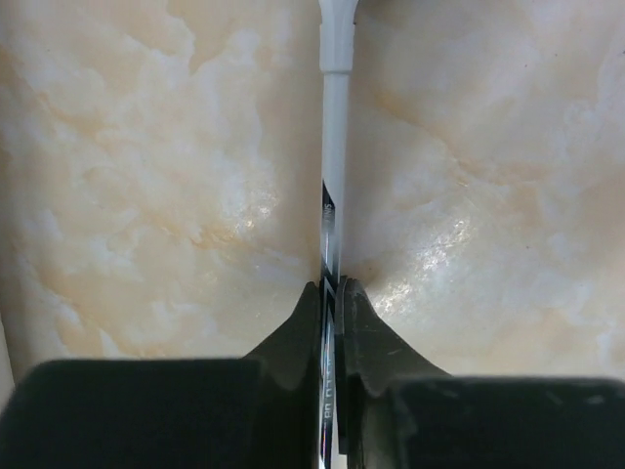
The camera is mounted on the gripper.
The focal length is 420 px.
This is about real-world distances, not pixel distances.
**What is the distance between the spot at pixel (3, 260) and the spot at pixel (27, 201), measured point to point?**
approx. 0.027 m

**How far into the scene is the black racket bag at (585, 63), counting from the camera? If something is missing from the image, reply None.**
None

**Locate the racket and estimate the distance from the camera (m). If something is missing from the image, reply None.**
(335, 147), 0.133 m

